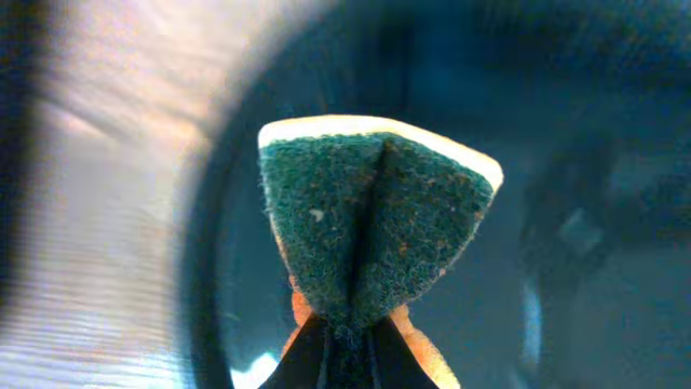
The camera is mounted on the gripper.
Q1. Depth reading at the folded green-and-yellow scouring sponge at (367,227)?
[a] 5.1 cm
[b] 3.3 cm
[c] 7.9 cm
A1. c

Q2. The folded green-and-yellow scouring sponge at (367,227) from the spot at (410,285), distance? In cm, please.
A2. 1.6 cm

Q3. Estimate how far from the lens the spot at (373,191) is.
[a] 7.8 cm
[b] 4.3 cm
A3. a

